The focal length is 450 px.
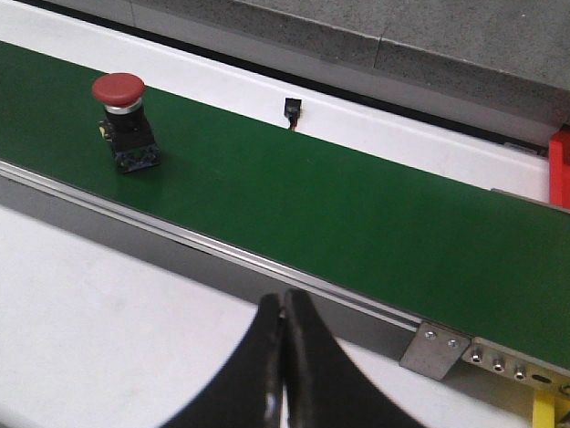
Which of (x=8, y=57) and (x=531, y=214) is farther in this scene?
(x=8, y=57)

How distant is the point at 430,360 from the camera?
0.333 meters

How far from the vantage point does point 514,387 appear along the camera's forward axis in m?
0.354

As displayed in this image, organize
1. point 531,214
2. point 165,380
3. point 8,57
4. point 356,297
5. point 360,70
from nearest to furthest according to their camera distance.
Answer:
1. point 356,297
2. point 165,380
3. point 531,214
4. point 8,57
5. point 360,70

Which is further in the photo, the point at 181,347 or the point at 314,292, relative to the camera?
the point at 181,347

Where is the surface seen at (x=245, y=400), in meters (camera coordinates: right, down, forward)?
(-0.006, 0.028, 0.069)

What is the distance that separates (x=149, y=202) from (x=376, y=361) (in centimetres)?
22.0

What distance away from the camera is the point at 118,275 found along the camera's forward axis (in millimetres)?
395

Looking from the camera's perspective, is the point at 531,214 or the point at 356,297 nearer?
the point at 356,297

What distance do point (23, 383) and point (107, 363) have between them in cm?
5.8

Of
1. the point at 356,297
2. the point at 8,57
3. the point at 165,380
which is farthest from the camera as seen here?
the point at 8,57

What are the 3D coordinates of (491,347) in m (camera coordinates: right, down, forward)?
(0.134, 0.086, 0.297)

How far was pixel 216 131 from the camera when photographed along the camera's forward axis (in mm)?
421

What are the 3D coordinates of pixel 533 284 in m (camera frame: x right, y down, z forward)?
(0.183, 0.051, 0.335)

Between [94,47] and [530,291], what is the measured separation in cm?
61.6

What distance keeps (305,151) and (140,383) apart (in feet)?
0.769

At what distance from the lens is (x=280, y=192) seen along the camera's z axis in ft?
1.237

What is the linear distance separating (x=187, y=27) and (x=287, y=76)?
0.156 meters

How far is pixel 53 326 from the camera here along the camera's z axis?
0.362 meters

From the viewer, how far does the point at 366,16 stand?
0.543 metres

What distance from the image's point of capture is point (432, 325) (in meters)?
0.307

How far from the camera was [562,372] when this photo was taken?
0.952 ft

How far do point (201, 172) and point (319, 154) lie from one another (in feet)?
0.358
